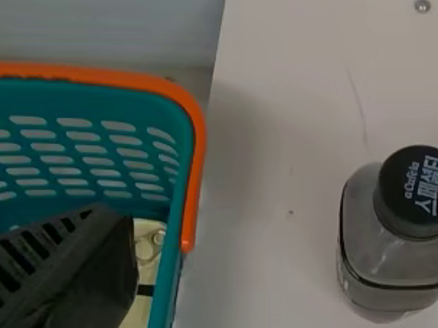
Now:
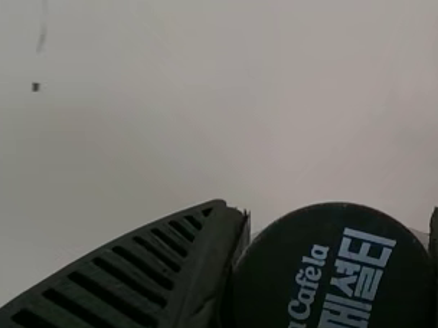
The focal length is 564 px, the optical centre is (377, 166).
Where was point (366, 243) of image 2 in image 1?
moved
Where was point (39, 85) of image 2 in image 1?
hidden
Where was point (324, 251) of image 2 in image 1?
moved
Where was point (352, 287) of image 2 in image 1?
moved
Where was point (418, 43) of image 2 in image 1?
out of view
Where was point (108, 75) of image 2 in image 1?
hidden
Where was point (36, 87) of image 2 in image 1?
hidden
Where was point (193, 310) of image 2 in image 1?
on the gripper
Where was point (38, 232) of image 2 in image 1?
out of view
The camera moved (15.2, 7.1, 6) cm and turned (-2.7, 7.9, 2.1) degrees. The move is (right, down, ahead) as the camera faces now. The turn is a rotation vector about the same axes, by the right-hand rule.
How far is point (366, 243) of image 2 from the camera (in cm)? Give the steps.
Match in image 1: it moved, so can't triangulate
Estimated depth ≈ 10.4 cm
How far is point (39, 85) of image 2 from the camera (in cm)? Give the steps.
Match in image 1: hidden, so can't triangulate
Estimated depth ≈ 34.7 cm
